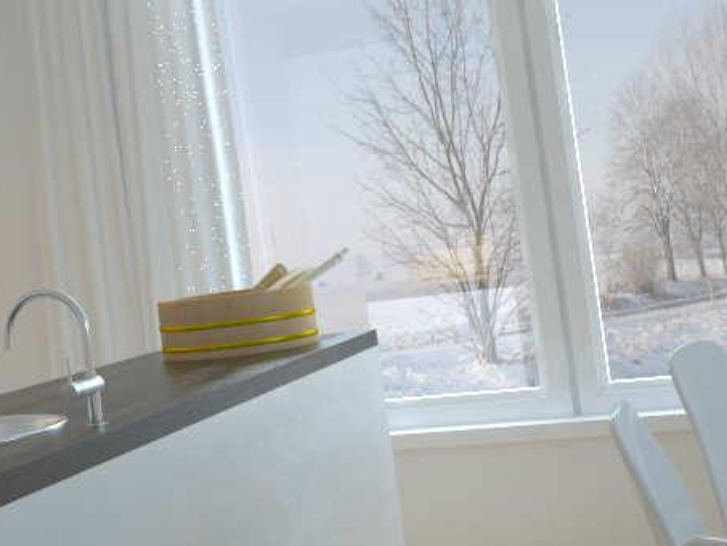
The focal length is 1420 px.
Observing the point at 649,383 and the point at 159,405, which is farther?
the point at 649,383

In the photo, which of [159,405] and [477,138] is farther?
[477,138]

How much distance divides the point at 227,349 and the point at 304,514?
20.4 inches

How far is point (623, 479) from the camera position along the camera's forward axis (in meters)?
4.49

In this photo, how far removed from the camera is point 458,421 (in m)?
4.67

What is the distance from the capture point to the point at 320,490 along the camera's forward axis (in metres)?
2.99

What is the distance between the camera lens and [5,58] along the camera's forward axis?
16.2 ft

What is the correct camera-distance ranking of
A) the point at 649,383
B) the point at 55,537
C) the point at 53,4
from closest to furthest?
the point at 55,537
the point at 649,383
the point at 53,4

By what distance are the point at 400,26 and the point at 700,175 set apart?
41.3 inches

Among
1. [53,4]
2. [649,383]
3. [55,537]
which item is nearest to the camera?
[55,537]

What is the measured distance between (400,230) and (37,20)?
146 cm

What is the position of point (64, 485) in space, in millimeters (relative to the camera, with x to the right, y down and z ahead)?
(-399, 285, 1890)

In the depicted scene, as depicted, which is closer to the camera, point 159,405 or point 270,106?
point 159,405

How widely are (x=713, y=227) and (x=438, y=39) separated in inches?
40.5

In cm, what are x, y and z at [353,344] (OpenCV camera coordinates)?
(-3, 17, 337)

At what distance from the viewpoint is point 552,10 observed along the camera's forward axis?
4.53 metres

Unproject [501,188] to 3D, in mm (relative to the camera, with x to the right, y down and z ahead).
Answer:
(436, -272, 4620)

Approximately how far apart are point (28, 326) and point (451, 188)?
157 centimetres

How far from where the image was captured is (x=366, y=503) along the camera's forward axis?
3.32 metres

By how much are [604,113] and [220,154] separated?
123 cm

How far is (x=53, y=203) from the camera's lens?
485 cm

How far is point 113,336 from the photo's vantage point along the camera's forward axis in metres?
4.79

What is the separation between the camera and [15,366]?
196 inches
